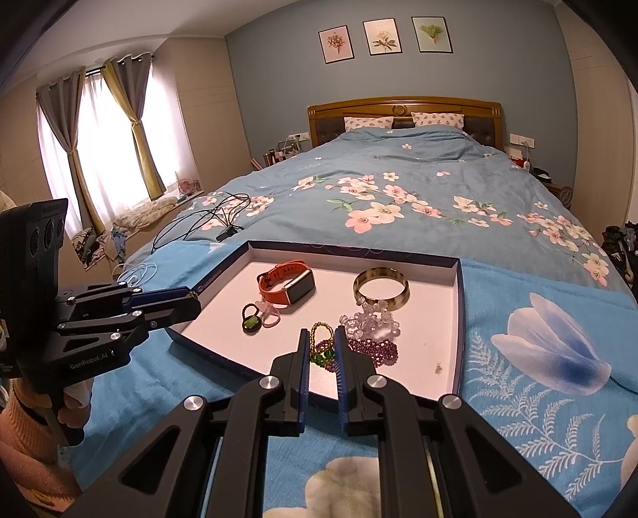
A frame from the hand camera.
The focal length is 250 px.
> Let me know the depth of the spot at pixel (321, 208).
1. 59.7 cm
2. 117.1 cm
1. 59.7 cm
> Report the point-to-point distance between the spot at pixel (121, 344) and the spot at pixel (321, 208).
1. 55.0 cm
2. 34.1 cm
1. 55.0 cm
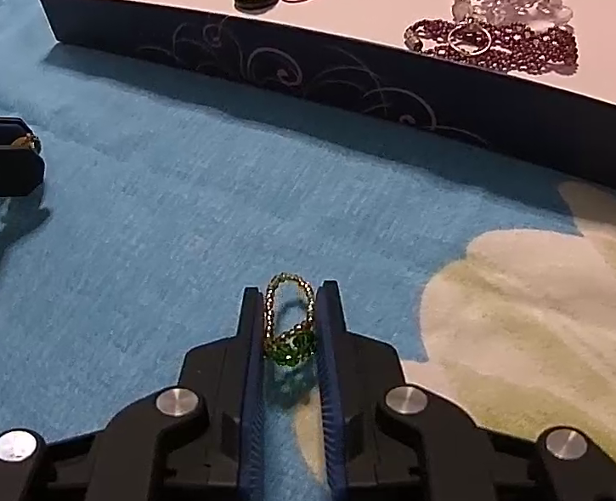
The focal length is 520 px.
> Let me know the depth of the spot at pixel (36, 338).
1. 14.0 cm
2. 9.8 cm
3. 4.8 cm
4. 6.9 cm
1. 14.0 cm
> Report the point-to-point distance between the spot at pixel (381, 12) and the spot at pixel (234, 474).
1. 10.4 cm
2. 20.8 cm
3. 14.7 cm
2. 20.8 cm
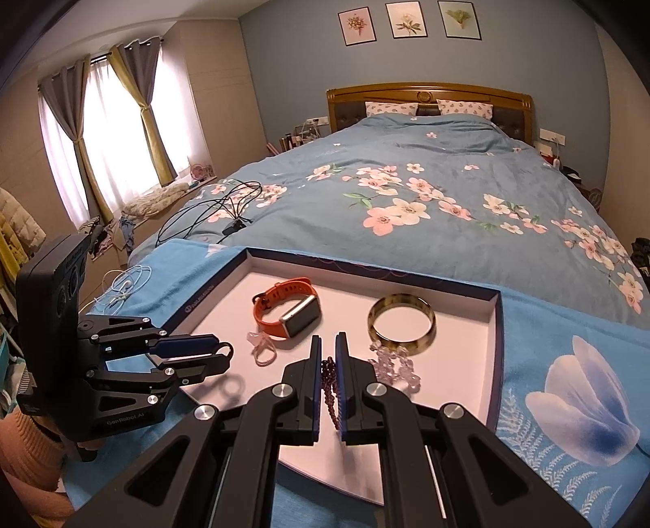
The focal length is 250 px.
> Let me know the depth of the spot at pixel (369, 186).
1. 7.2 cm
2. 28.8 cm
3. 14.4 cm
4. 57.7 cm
4. 57.7 cm
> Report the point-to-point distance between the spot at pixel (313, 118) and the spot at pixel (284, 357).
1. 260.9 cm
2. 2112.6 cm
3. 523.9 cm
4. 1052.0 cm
1. 260.9 cm
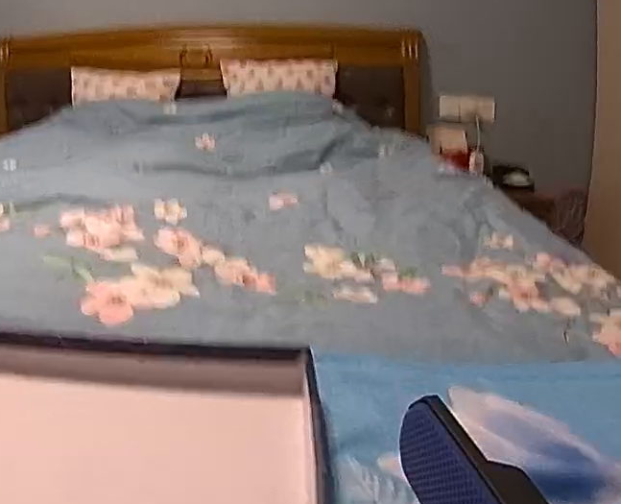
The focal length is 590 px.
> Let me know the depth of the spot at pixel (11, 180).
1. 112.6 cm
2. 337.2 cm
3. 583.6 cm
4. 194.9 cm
1. 112.6 cm
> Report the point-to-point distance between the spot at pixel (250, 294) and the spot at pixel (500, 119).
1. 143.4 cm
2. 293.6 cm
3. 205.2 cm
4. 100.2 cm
3. 205.2 cm
